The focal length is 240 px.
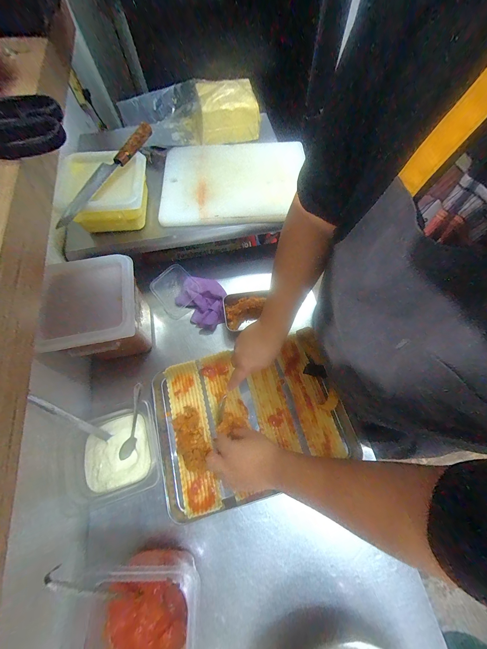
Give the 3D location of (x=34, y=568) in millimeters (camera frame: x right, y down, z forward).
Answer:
(-353, 412, 411)

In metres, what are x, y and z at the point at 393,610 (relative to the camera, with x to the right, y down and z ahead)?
(0.261, 0.499, 0.425)

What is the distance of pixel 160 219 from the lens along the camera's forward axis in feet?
2.00

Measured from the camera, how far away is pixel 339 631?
0.41m

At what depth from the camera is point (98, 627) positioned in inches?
14.75

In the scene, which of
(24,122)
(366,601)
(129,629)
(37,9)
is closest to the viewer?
(24,122)

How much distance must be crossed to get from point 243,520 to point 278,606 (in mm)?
138

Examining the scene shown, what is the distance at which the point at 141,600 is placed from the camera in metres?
0.40

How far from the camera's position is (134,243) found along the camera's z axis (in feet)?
1.96

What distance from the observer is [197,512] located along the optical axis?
47.5cm

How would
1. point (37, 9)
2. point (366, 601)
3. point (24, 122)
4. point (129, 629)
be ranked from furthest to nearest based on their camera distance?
point (366, 601) > point (129, 629) > point (37, 9) > point (24, 122)

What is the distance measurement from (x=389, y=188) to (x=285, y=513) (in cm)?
56.4

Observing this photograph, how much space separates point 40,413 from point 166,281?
0.40m

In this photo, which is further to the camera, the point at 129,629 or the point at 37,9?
the point at 129,629

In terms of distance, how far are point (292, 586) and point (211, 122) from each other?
1079mm

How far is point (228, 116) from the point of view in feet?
2.23

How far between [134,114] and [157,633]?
1.22 m

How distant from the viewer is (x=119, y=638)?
375 millimetres

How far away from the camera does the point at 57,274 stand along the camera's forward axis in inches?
17.95

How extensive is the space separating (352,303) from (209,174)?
23.32 inches

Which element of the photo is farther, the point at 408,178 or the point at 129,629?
the point at 129,629

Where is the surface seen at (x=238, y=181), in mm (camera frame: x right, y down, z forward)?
(-15, -389, 662)

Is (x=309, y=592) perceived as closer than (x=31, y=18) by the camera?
No
